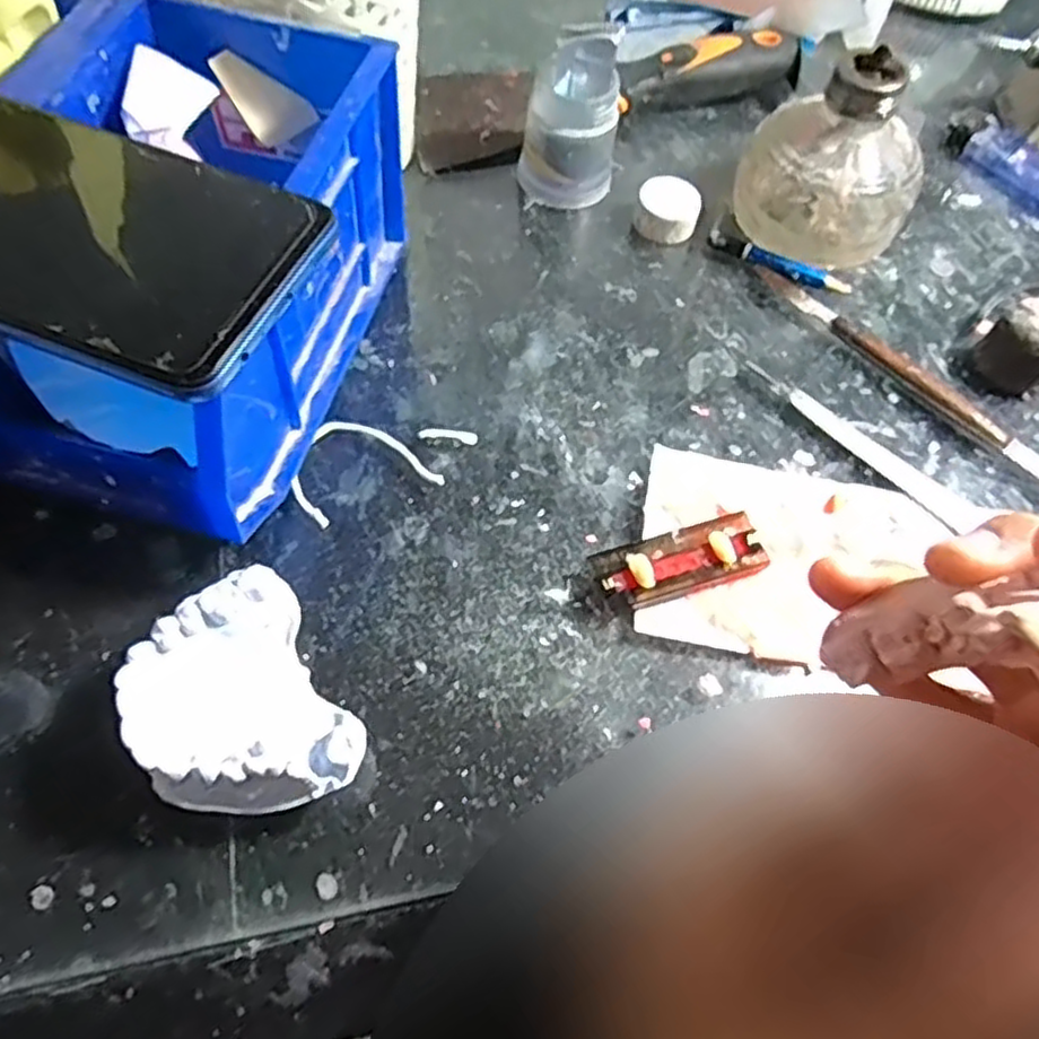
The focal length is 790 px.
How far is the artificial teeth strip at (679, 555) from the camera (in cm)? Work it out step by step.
Edge pixels: (599, 587), (758, 540)
True size ~ 5.7 cm
Size in the image = sqrt((758 - 599)**2 + (587 - 540)**2) = 166 px
Depth = focal length * true size / size in the image = 790 * 5.7 / 166 = 27.1 cm
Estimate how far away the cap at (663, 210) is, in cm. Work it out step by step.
Edge pixels: (666, 175), (666, 246)
True size ~ 3.3 cm
Size in the image = 246 - 175 = 71 px
Depth = focal length * true size / size in the image = 790 * 3.3 / 71 = 36.7 cm
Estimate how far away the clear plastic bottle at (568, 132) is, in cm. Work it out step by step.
Edge pixels: (582, 35), (559, 210)
True size ~ 7.9 cm
Size in the image = sqrt((582 - 559)**2 + (210 - 35)**2) = 177 px
Depth = focal length * true size / size in the image = 790 * 7.9 / 177 = 35.3 cm
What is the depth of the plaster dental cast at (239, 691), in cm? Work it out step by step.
Edge pixels: (187, 596), (297, 807)
True size ~ 6.9 cm
Size in the image = sqrt((297 - 187)**2 + (807 - 596)**2) = 238 px
Depth = focal length * true size / size in the image = 790 * 6.9 / 238 = 22.9 cm
